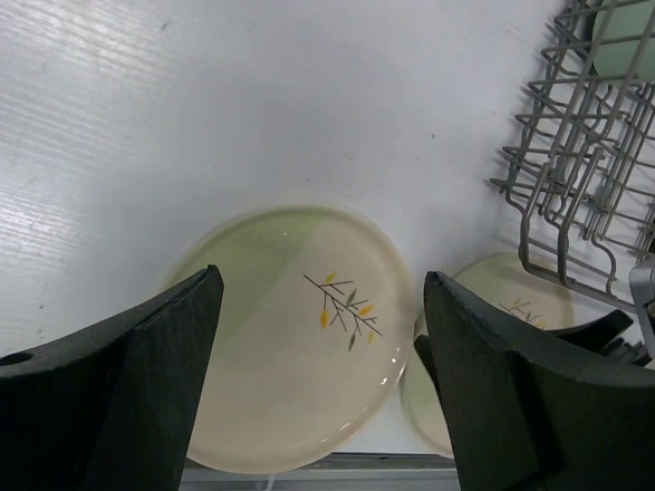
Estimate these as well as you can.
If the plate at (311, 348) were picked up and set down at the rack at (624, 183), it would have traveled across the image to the right.
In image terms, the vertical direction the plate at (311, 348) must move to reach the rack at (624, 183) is up.
